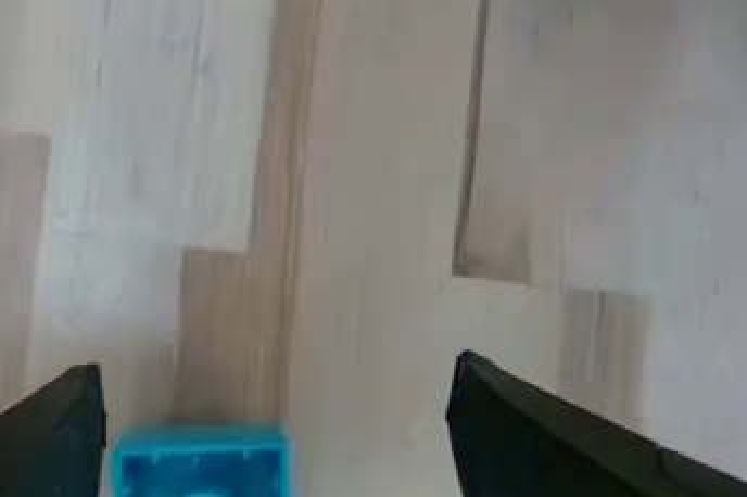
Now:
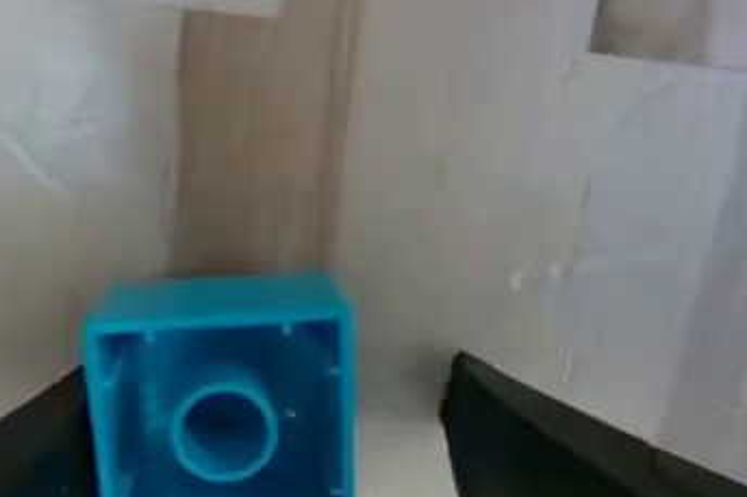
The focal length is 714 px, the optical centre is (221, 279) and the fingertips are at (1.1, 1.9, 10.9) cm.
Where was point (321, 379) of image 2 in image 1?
[270, 492]
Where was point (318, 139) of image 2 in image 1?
[273, 332]
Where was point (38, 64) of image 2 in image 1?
[87, 280]
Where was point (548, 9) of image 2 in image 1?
[423, 248]
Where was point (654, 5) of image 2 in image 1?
[493, 241]
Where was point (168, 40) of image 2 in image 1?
[174, 266]
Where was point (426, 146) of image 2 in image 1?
[347, 337]
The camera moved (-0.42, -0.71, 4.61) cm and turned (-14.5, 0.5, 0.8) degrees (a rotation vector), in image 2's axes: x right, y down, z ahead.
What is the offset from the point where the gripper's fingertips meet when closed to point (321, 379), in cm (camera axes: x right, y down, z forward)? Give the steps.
In image 1: (270, 492)
Lens distortion: small
Without the rotation = (270, 492) rotated by (14.5, -0.5, -0.8) degrees = (263, 305)
Disparity in y = 305 − 379 = -74 px
Pixels from centre = 305 − 279 = 26 px
Depth = (focal length × move down − pixels from centre × move ahead) / disparity = (714 × (-0.71) − 26 × 4.61) / (-74) = (-506.94 − 119.86) / (-74) = -626.8 / (-74) = 8.5 cm
Right of the camera = (x − centre x) × depth / focal length = (321 − 221) × 8.5 / 714 = 1.2 cm
Down from the camera = (y − centre y) × depth / focal length = (379 − 279) × 8.5 / 714 = 1.2 cm
From the fingertips = (right, down, depth) − fingertips = (1.2, 1.2, 8.5) − (1.1, 1.9, 10.9) = (0.1, -0.7, -2.4) cm
Would closing now pinch that exact spot? maybe
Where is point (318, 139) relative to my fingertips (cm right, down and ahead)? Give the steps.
In image 1: (273, 332)
Lens distortion: small
Without the rotation = (273, 332) rotated by (14.5, -0.5, -0.8) degrees = (267, 149)
Disparity in x = 267 − 318 = -51 px
Pixels from centre = 267 − 221 = 46 px
Depth = (focal length × move right − pixels from centre × move ahead) / disparity = (714 × (-0.42) − 46 × 4.61) / (-51) = (-299.88 − 212.06) / (-51) = -511.94 / (-51) = 10.0 cm
Right of the camera = (x − centre x) × depth / focal length = (318 − 221) × 10.0 / 714 = 1.4 cm
Down from the camera = (y − centre y) × depth / focal length = (139 − 279) × 10.0 / 714 = -2.0 cm
From the fingertips = (right, down, depth) − fingertips = (1.4, -2.0, 10.0) − (1.1, 1.9, 10.9) = (0.3, -3.9, -0.9) cm
Would closing now pinch that exact spot? no
